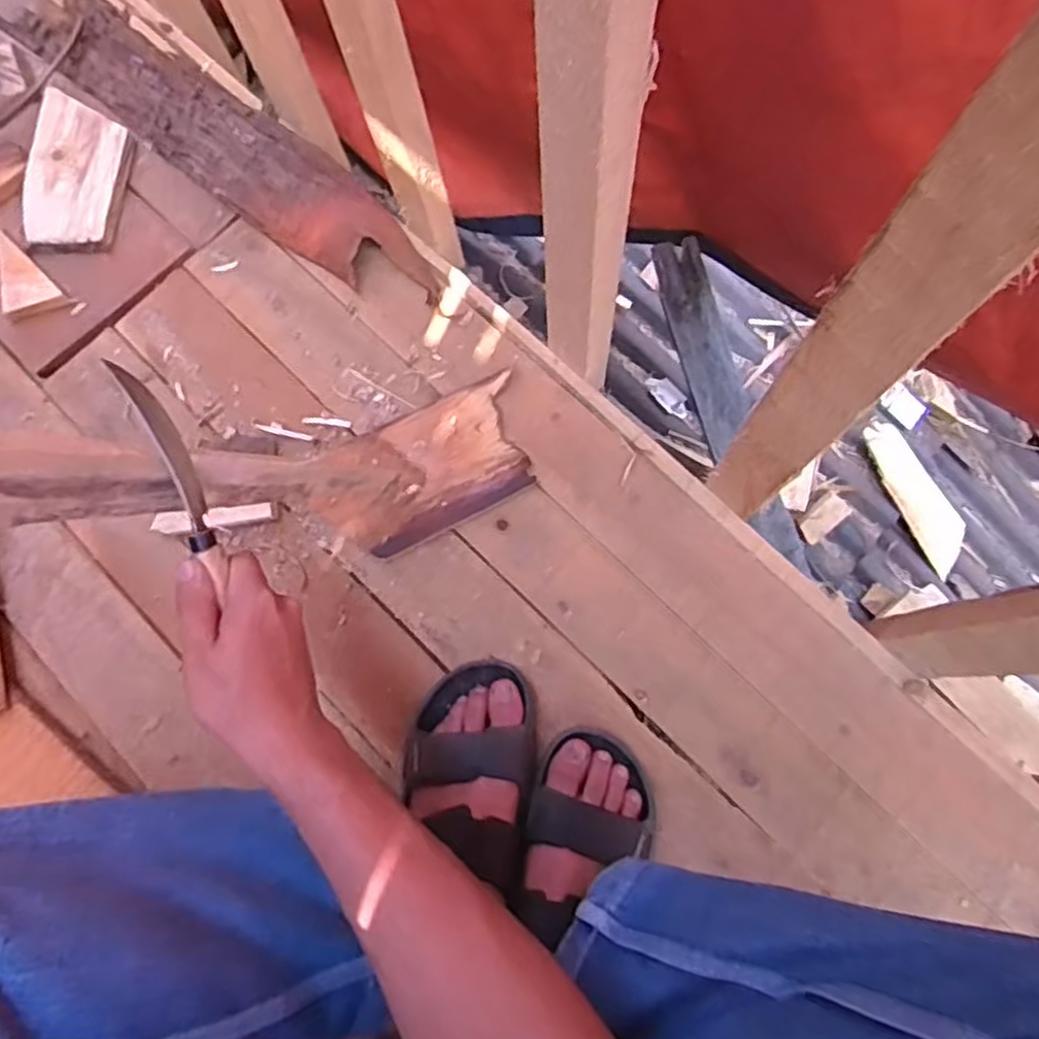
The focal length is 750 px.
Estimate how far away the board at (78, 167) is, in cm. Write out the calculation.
Opposite edges: (71, 95), (32, 248)
Actual size ≈ 16.4 cm
Size in pixels = √((71 − 32)² + (248 − 95)²) = 158 px
Distance = focal length × actual size / size in pixels = 750 × 16.4 / 158 = 77.8 cm
